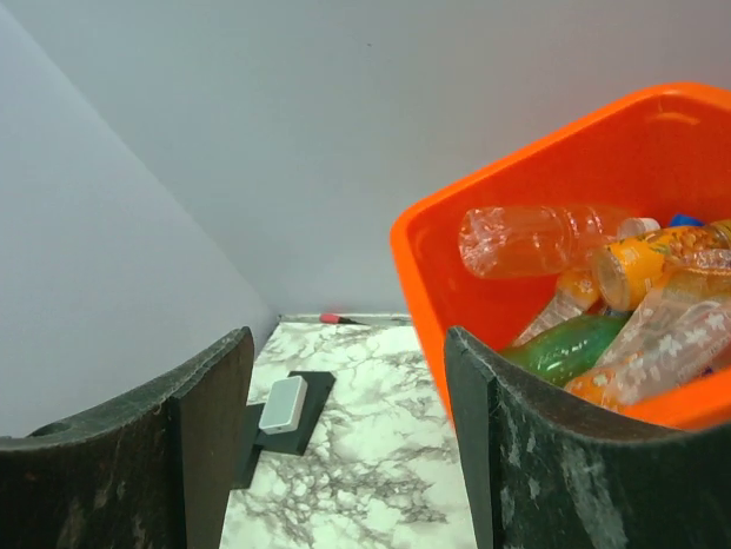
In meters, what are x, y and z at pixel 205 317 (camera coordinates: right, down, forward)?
(-0.350, 0.094, 1.007)

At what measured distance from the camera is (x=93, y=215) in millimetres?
831

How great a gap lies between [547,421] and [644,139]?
1.485ft

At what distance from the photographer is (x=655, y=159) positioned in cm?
43.8

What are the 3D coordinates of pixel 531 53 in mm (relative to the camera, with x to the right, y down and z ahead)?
(175, -233, 484)

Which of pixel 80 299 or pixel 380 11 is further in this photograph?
pixel 80 299

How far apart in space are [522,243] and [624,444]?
0.385 m

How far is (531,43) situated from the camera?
47.6cm

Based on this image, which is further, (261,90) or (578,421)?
(261,90)

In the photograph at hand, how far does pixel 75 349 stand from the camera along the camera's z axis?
79.6cm

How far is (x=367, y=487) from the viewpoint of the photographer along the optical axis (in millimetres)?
691

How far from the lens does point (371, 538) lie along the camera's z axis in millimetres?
631

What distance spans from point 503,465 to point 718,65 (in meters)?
0.511

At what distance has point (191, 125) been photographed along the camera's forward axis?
78.0 cm

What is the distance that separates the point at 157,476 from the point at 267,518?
0.750 meters

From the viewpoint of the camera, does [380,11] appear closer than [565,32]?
No

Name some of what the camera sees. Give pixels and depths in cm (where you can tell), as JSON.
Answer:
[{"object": "green bottle", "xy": [573, 344], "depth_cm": 38.5}, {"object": "clear bottle", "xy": [538, 238]}]

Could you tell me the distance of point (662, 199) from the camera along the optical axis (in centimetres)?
46.1
